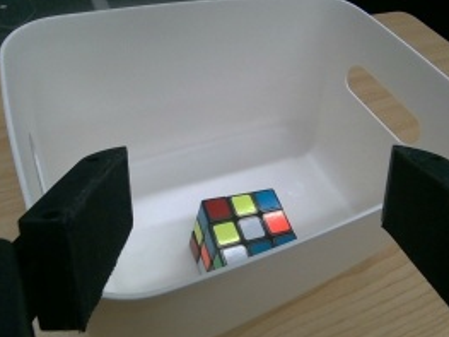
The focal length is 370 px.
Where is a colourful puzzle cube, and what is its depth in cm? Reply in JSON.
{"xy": [243, 226], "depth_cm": 24.3}
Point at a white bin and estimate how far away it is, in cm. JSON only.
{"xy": [200, 82], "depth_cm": 30.7}
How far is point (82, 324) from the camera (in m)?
0.072
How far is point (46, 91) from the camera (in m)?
0.239
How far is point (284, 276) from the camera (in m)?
0.188
